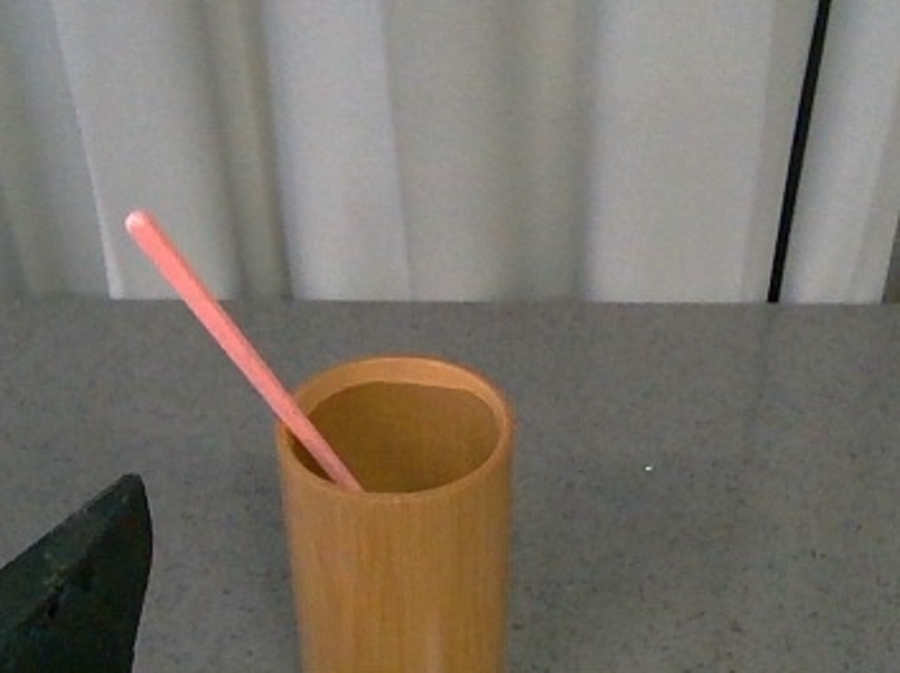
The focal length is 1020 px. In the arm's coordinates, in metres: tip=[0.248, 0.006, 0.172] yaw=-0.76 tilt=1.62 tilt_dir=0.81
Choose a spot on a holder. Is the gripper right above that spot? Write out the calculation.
Holder: at (397, 554)
Where the gripper would land: below the picture
Offset right in the picture ≈ -0.035 m
Offset up in the picture ≈ 0.167 m
Picture right, in the arm's axes = (cos(yaw), sin(yaw)) = (cos(-0.76), sin(-0.76)) = (0.725, -0.689)
Picture up, in the arm's axes = (-sin(yaw), cos(yaw)) = (0.689, 0.725)
Move = offset right × picture right + offset up × picture up = -0.035 × (0.725, -0.689) + 0.167 × (0.689, 0.725) = (0.090, 0.145) m
New position = tip + move = (0.248, 0.006) + (0.090, 0.145) = (0.338, 0.151) m
Length of the move = √(0.090² + 0.145²) = 0.171 m
Lined up (within 0.02 m)? 0.171 ≥ 0.02, so no
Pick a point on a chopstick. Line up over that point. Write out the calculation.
Chopstick: at (235, 344)
Where the gripper would land: below the picture
Offset right in the picture ≈ -0.085 m
Offset up in the picture ≈ 0.197 m
Picture right, in the arm's axes = (cos(yaw), sin(yaw)) = (cos(-0.76), sin(-0.76)) = (0.725, -0.689)
Picture up, in the arm's axes = (-sin(yaw), cos(yaw)) = (0.689, 0.725)
Move = offset right × picture right + offset up × picture up = -0.085 × (0.725, -0.689) + 0.197 × (0.689, 0.725) = (0.074, 0.201) m
New position = tip + move = (0.248, 0.006) + (0.074, 0.201) = (0.322, 0.207) m
Length of the move = √(0.074² + 0.201²) = 0.214 m
Already lined up (within 0.02 m)? 0.214 ≥ 0.02, so no
